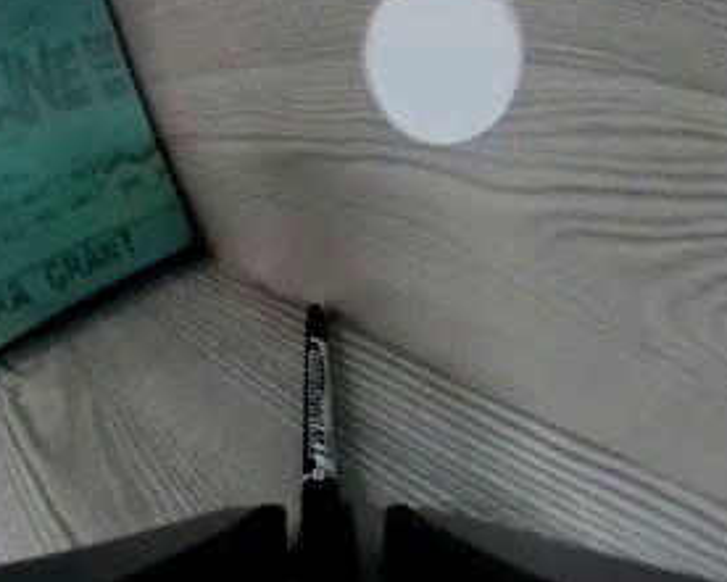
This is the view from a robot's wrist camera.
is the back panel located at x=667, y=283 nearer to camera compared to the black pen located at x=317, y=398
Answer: yes
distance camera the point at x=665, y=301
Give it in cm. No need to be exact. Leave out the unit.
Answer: 9
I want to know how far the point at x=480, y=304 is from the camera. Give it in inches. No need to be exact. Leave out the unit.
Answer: 5
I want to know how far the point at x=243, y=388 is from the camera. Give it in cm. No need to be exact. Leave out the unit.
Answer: 15
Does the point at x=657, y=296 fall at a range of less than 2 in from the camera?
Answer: no
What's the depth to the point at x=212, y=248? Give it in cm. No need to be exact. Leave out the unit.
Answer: 23
